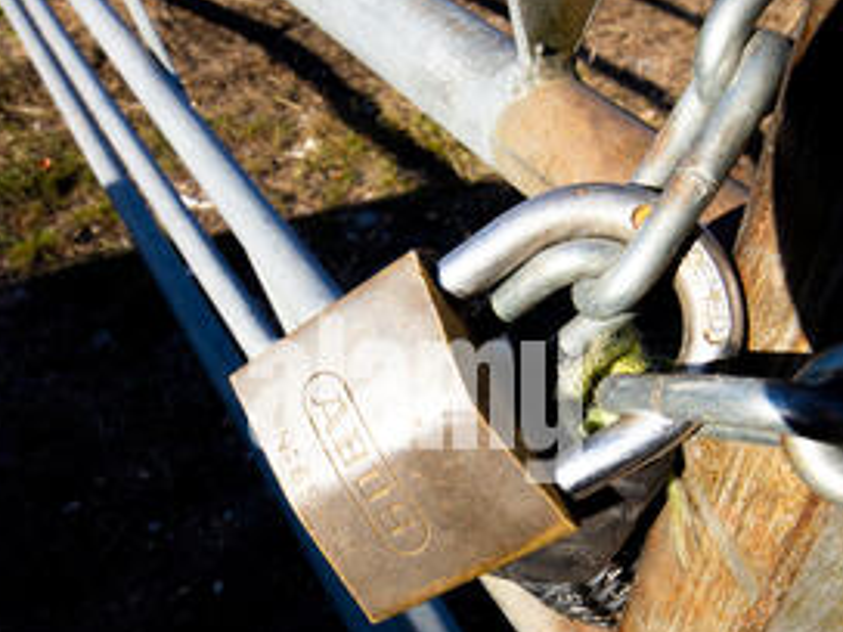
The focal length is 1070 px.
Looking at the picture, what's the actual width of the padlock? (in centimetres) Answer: 4.8 centimeters.
